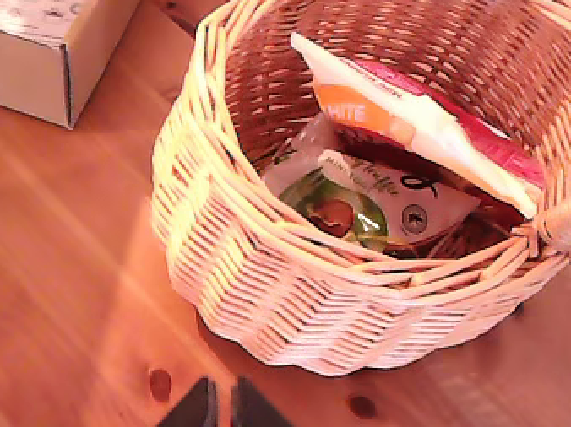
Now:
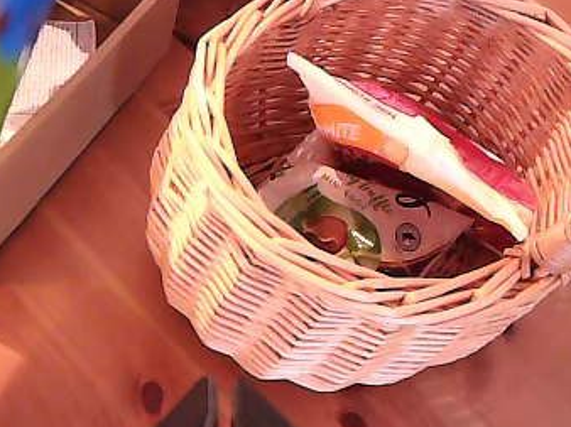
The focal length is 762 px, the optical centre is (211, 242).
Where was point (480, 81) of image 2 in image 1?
[485, 60]
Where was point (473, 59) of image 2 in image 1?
[478, 38]
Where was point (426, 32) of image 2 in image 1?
[429, 11]
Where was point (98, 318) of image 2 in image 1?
[105, 307]
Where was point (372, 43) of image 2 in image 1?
[374, 23]
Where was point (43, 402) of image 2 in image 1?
[51, 392]
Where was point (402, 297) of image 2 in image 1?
[409, 279]
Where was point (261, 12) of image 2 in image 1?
out of view
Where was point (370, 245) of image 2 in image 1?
[377, 228]
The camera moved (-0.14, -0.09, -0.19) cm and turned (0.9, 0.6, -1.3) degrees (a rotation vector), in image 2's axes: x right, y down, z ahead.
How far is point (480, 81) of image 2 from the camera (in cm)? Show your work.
In image 1: (485, 60)
Lens distortion: small
Without the rotation = (485, 60) rotated by (-0.9, -0.6, 1.3) degrees = (479, 79)
Disparity in y = 79 - 81 = -2 px, too small to triangulate
Depth by eye ≈ 41.7 cm
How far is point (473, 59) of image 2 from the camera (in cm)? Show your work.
In image 1: (478, 38)
Lens distortion: small
Without the rotation = (478, 38) rotated by (-0.9, -0.6, 1.3) degrees = (472, 57)
Disparity in y = 57 - 59 = -2 px, too small to triangulate
Depth by eye ≈ 41.0 cm
